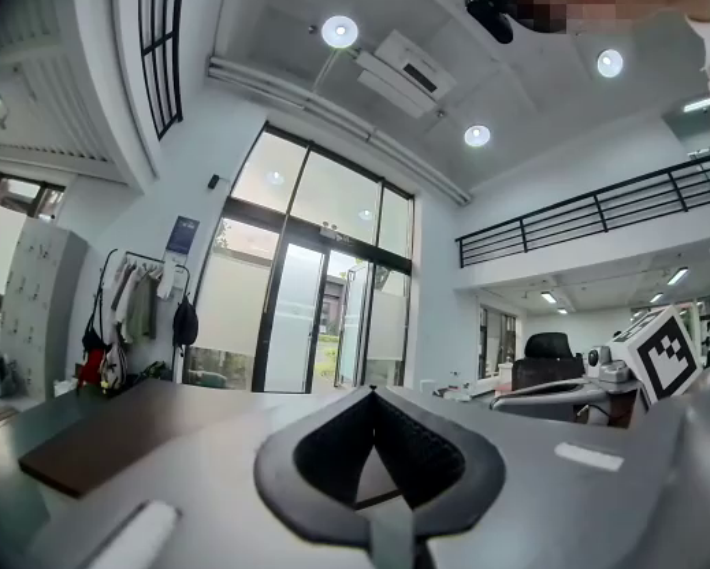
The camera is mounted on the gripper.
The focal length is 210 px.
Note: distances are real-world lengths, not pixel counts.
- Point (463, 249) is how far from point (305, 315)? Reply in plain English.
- In the real scene, point (305, 315) and point (463, 249) are separated by 12.4 ft, point to point.
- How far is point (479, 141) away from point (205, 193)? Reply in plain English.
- Point (205, 193) lies at a distance from point (479, 141) of about 15.1 ft.
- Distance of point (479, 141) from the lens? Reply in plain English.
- The camera sees point (479, 141) at a depth of 10.2 ft.
